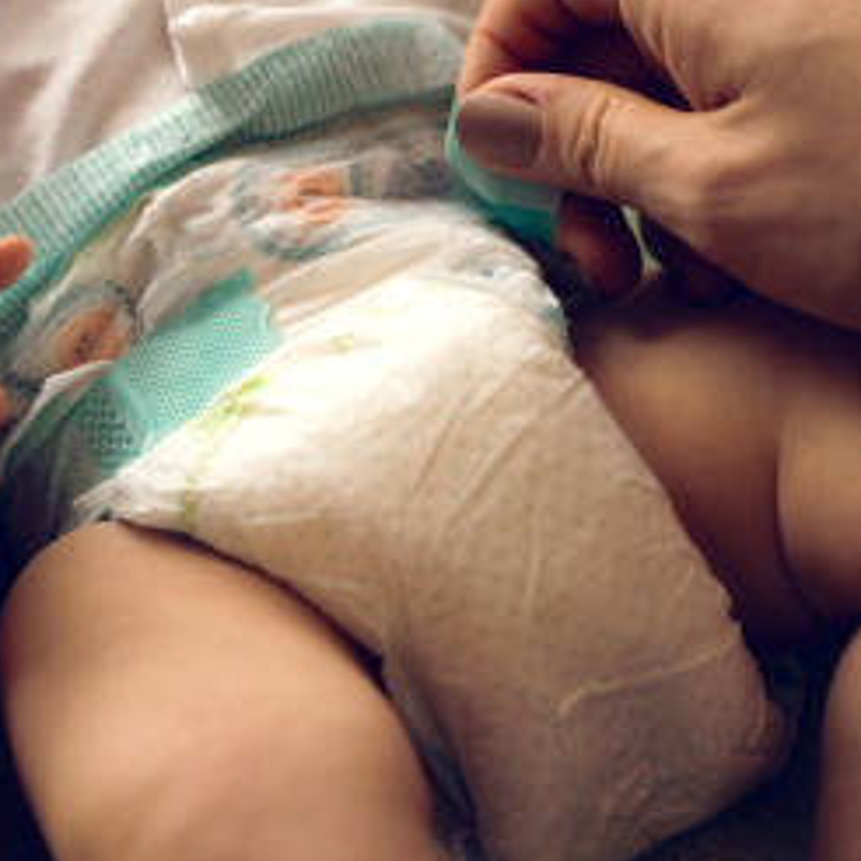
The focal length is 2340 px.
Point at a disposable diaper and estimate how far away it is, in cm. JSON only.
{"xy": [379, 453], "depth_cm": 45.1}
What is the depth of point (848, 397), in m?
0.47
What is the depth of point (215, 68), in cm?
51.8
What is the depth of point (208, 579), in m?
0.45
